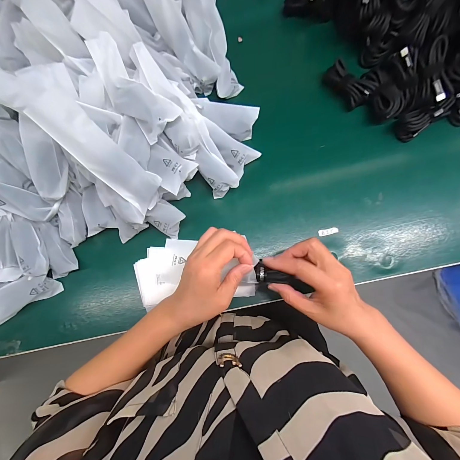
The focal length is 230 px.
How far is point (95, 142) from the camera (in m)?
0.253
